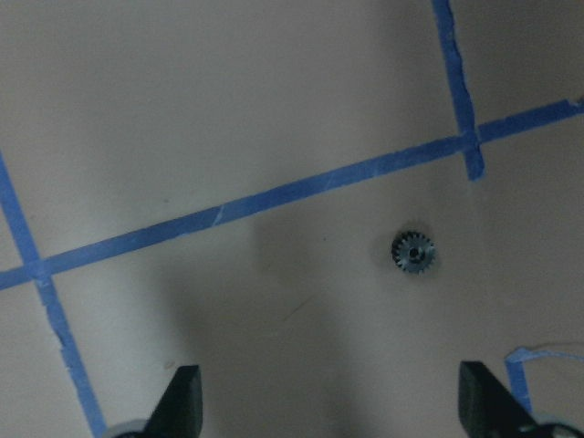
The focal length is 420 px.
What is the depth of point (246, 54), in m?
0.217
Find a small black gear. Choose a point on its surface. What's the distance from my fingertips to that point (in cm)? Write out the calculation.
Where the fingertips would meet: at (327, 372), depth ≈ 16.0 cm
Small black gear: at (412, 248), depth ≈ 23.1 cm
Forward = object depth − fingertip depth = 23.1 − 16.0 = 7.1 cm
Right of the fingertips ≈ 5.2 cm
Down from the fingertips ≈ -4.2 cm
Distance = √(forward² + right² + down²) = √(7.1² + 5.2² + (-4.2)²) = 9.8 cm
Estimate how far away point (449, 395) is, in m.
0.248
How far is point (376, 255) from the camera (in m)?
0.235
